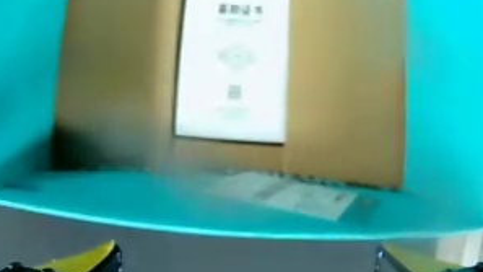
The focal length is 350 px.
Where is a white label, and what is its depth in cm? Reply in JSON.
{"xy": [233, 62], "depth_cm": 34.5}
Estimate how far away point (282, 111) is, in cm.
34.5
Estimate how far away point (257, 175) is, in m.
0.348
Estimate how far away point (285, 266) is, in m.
0.350
